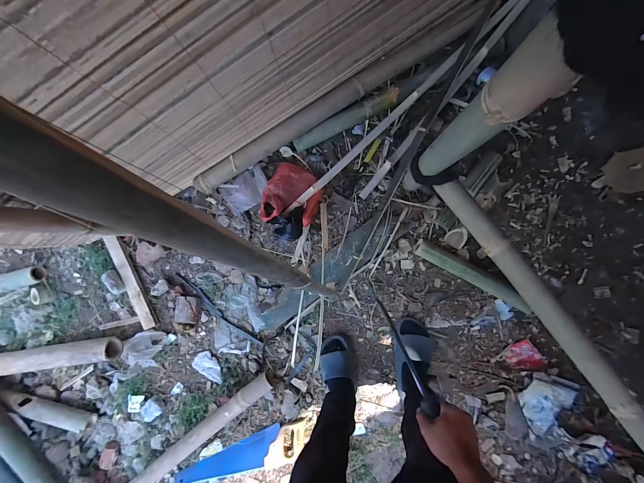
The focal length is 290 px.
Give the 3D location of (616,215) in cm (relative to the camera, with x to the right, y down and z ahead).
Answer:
(101.0, -9.0, 99.1)

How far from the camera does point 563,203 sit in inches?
39.45

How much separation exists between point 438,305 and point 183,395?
105.9 centimetres

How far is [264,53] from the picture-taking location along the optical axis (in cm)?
76.9

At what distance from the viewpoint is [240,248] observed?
224 millimetres

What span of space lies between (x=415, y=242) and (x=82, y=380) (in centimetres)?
145.9

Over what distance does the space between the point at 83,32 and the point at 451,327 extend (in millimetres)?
1235

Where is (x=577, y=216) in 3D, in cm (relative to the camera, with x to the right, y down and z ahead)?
(88.4, -8.8, 100.2)

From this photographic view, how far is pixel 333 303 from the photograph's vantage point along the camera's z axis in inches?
42.87

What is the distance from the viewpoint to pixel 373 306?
1079mm

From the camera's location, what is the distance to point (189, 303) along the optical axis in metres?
1.147

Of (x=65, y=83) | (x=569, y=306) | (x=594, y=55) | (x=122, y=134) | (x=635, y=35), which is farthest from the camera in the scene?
(x=569, y=306)

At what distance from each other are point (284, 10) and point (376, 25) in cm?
33.3

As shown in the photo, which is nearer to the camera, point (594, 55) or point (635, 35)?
point (635, 35)

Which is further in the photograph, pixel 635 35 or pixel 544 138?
pixel 544 138

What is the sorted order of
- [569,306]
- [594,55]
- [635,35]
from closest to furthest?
[635,35]
[594,55]
[569,306]

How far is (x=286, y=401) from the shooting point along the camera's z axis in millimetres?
1093

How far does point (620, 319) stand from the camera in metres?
0.986

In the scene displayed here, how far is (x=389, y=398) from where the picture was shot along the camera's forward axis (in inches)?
41.43

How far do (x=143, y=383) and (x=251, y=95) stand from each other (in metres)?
1.164

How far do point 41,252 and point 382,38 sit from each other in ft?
5.123

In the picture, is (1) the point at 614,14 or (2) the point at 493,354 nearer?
(1) the point at 614,14

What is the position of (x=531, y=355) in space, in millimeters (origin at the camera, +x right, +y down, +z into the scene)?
(714, 387, 986)
